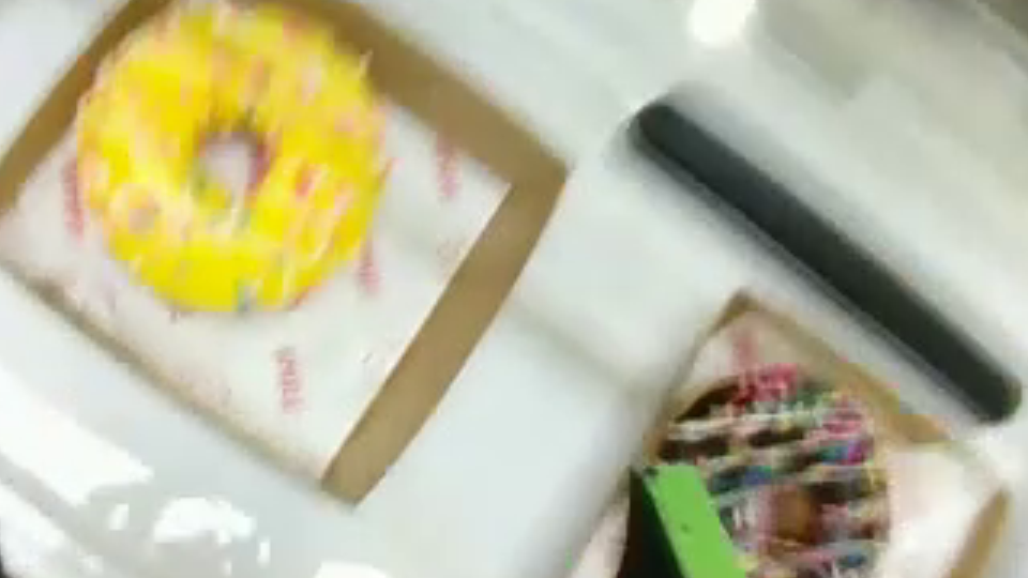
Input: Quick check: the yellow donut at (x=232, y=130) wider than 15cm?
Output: No
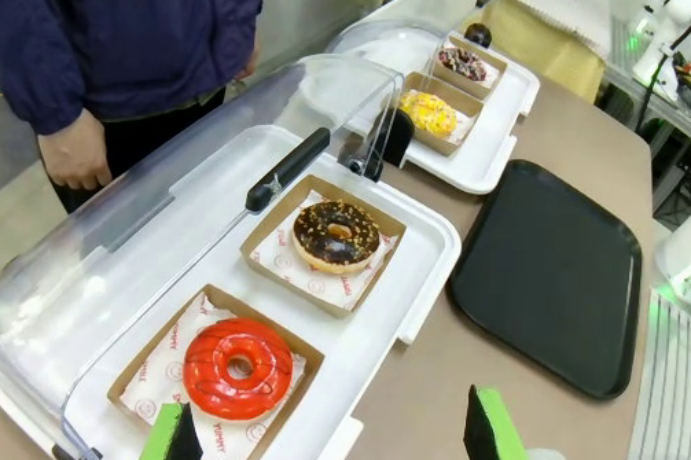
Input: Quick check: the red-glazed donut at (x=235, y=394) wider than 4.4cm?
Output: Yes
